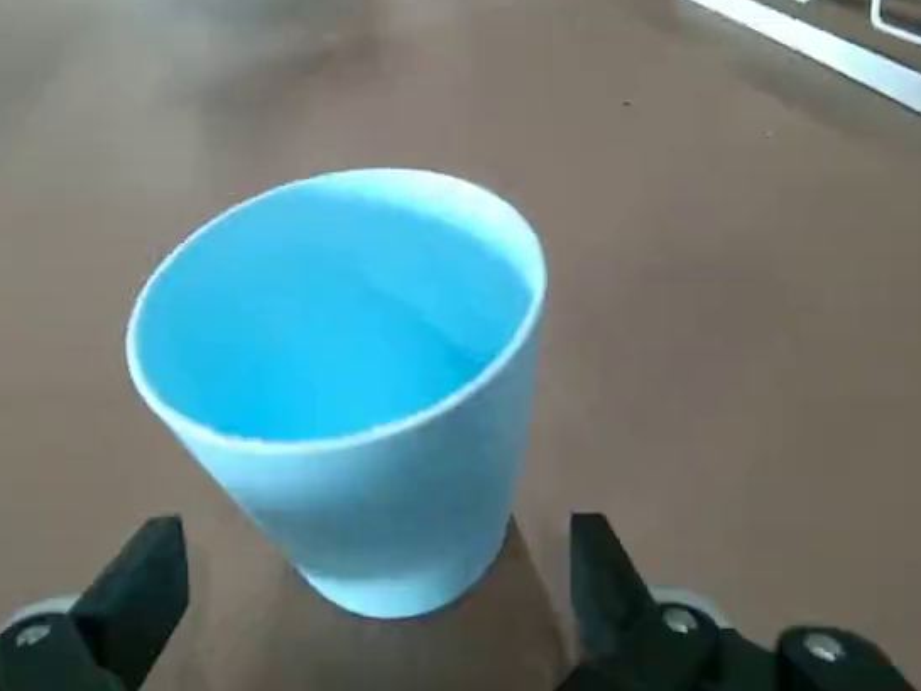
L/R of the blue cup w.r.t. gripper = left
